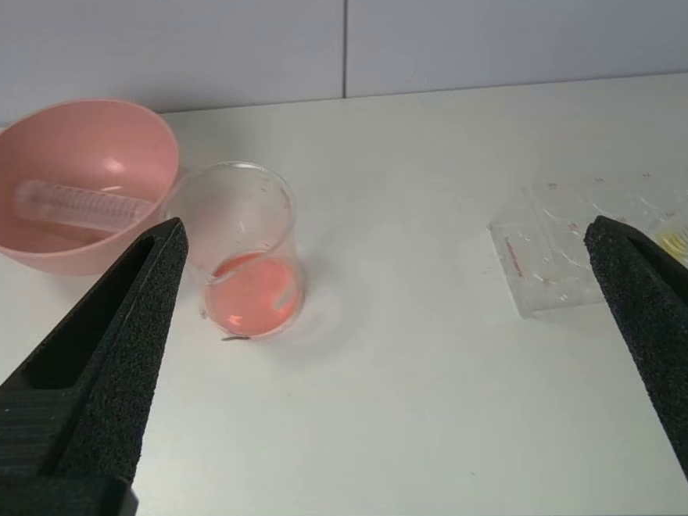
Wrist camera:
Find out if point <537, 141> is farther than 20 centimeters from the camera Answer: Yes.
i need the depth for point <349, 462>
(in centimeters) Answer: 33.3
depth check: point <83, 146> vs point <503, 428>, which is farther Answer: point <83, 146>
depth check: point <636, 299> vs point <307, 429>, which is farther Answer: point <307, 429>
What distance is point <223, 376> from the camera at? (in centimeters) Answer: 36.3
